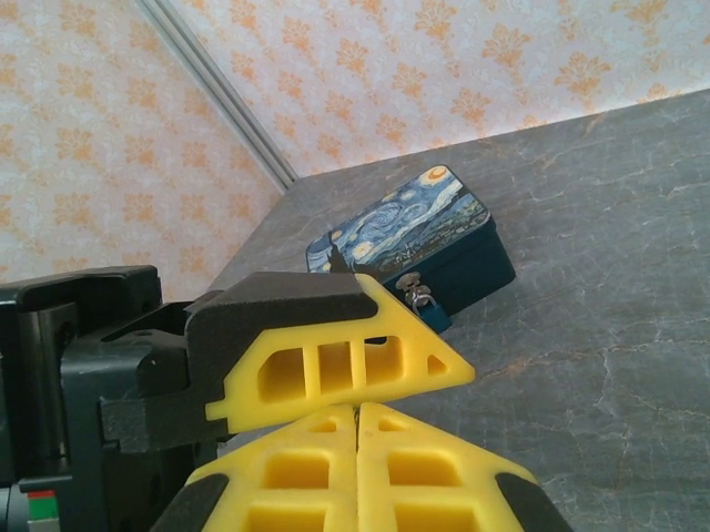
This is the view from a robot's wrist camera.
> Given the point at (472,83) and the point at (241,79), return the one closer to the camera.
The point at (472,83)
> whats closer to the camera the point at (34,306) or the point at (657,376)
The point at (34,306)
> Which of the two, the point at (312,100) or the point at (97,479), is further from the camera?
The point at (312,100)
